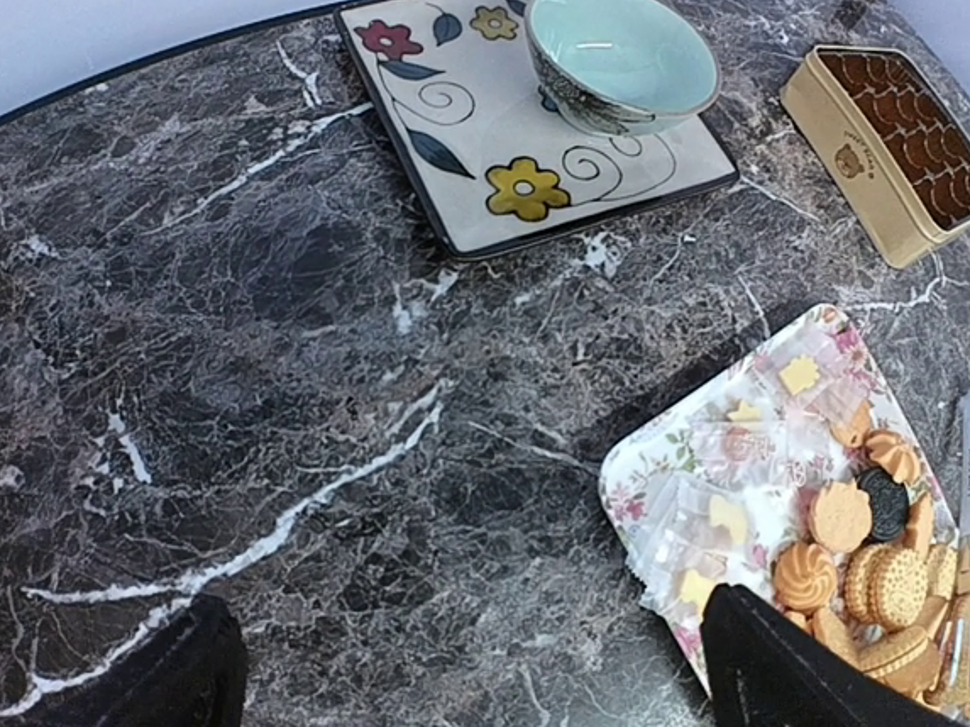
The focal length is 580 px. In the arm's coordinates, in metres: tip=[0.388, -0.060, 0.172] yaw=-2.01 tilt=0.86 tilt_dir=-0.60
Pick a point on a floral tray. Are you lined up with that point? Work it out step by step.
Floral tray: pixel (505, 177)
Spot straight below the gripper: (412, 598)
Offset right in the picture ~ 0.047 m
Offset up in the picture ~ 0.218 m
Picture right, in the arm's axes = (cos(yaw), sin(yaw)) = (cos(-2.01), sin(-2.01)) = (-0.425, -0.905)
Picture up, in the arm's axes = (-sin(yaw), cos(yaw)) = (0.905, -0.425)
Move = offset right * picture right + offset up * picture up = 0.047 * (-0.425, -0.905) + 0.218 * (0.905, -0.425) = (0.177, -0.135) m
New position = tip + move = (0.388, -0.060) + (0.177, -0.135) = (0.565, -0.195) m
Length of the move = sqrt(0.177**2 + (-0.135)**2) = 0.223 m
Lined up (within 0.02 m)? 0.223 >= 0.02, so no
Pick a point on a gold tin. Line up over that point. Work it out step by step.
Gold tin: pixel (914, 180)
Spot straight below the gripper: (412, 598)
Offset right in the picture ~ 0.360 m
Offset up in the picture ~ 0.243 m
Picture right, in the arm's axes = (cos(yaw), sin(yaw)) = (cos(-2.01), sin(-2.01)) = (-0.425, -0.905)
Picture up, in the arm's axes = (-sin(yaw), cos(yaw)) = (0.905, -0.425)
Move = offset right * picture right + offset up * picture up = 0.360 * (-0.425, -0.905) + 0.243 * (0.905, -0.425) = (0.067, -0.429) m
New position = tip + move = (0.388, -0.060) + (0.067, -0.429) = (0.455, -0.489) m
Length of the move = sqrt(0.067**2 + (-0.429)**2) = 0.434 m
Lined up before the move (within 0.02 m)? 0.434 >= 0.02, so no
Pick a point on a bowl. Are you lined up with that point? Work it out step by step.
Bowl: pixel (622, 65)
Spot straight below the gripper: (412, 598)
Offset right in the picture ~ 0.119 m
Offset up in the picture ~ 0.292 m
Picture right, in the arm's axes = (cos(yaw), sin(yaw)) = (cos(-2.01), sin(-2.01)) = (-0.425, -0.905)
Picture up, in the arm's axes = (-sin(yaw), cos(yaw)) = (0.905, -0.425)
Move = offset right * picture right + offset up * picture up = 0.119 * (-0.425, -0.905) + 0.292 * (0.905, -0.425) = (0.214, -0.232) m
New position = tip + move = (0.388, -0.060) + (0.214, -0.232) = (0.602, -0.292) m
Length of the move = sqrt(0.214**2 + (-0.232)**2) = 0.316 m
Lined up (within 0.02 m)? 0.316 >= 0.02, so no
